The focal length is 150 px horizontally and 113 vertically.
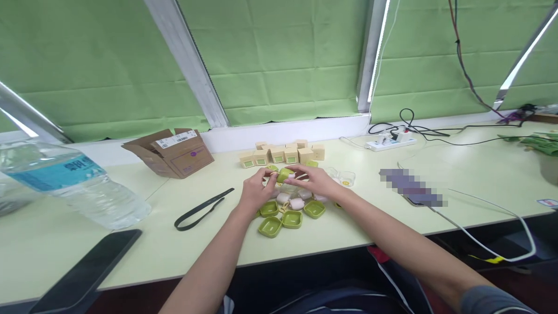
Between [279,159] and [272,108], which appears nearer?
[279,159]

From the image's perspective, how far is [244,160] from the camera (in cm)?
60.6

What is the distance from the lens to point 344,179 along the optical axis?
44.3 cm

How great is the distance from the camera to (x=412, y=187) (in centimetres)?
38.1

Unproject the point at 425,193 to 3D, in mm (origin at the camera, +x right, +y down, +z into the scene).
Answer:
(379, 125, 356)

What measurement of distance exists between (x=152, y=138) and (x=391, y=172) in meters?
0.863

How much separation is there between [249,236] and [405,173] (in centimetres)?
46.2

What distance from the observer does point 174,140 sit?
1.880ft

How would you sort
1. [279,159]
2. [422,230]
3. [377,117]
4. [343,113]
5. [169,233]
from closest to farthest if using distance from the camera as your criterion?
1. [422,230]
2. [169,233]
3. [279,159]
4. [377,117]
5. [343,113]

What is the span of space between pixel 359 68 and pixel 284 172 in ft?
2.532

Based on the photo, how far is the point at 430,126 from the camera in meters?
0.735

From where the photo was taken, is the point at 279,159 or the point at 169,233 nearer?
the point at 169,233

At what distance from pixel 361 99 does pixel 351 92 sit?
7.8cm

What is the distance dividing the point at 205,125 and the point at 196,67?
320mm

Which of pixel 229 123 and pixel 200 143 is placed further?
pixel 229 123

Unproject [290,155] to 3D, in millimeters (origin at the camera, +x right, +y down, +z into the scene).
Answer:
(47, -8, 587)

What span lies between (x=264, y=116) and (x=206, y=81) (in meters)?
0.310

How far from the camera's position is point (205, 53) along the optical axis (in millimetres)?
606

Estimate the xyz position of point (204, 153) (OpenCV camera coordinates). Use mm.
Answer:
(-312, -23, 676)

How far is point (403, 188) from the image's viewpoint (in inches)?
15.76

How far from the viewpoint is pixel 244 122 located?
83.2 centimetres

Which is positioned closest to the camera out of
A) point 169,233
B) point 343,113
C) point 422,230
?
point 422,230

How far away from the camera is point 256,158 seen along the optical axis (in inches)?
23.76
